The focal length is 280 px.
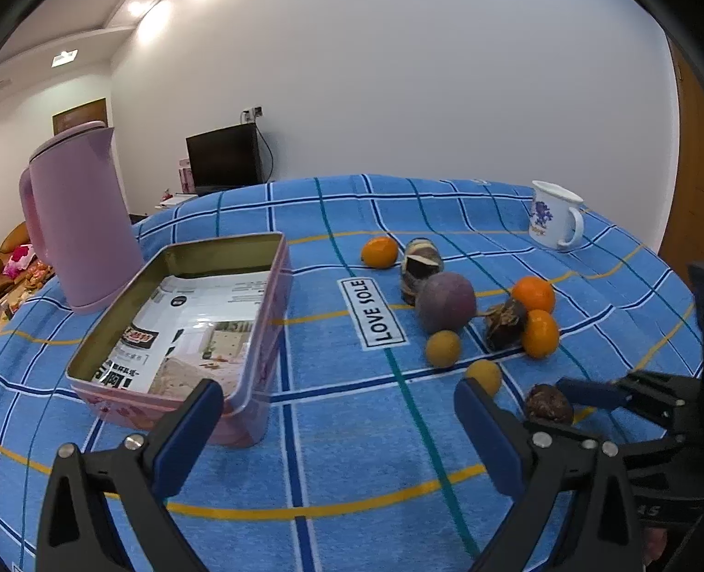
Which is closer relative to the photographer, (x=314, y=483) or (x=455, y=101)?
(x=314, y=483)

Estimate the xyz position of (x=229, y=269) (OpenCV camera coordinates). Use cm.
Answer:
(-13.8, -1.9, 29.6)

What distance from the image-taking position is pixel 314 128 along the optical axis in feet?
4.751

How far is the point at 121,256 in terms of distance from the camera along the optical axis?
26.6 cm

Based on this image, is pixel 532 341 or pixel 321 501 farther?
pixel 532 341

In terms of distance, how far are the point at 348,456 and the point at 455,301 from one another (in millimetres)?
128

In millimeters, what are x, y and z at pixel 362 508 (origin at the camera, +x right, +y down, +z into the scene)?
(7, 111, 109)

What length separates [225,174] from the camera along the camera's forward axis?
174.1 cm

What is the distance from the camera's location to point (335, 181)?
1.407 ft

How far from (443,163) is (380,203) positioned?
1.047 metres

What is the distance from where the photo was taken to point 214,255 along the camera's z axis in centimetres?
28.4

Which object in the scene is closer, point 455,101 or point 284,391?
point 284,391

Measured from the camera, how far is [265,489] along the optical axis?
11.6cm

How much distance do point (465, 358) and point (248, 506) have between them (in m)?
0.177

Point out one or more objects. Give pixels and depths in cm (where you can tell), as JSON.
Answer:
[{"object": "split dark fruit", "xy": [420, 262], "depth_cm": 23.9}, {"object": "open pink tin", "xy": [273, 281], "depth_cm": 21.2}, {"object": "pink kettle", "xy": [79, 216]}, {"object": "white mug", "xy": [556, 216], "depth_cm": 35.4}]

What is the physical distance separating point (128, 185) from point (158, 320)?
4.092 metres

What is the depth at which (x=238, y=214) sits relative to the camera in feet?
1.241

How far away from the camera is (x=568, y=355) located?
0.618 ft
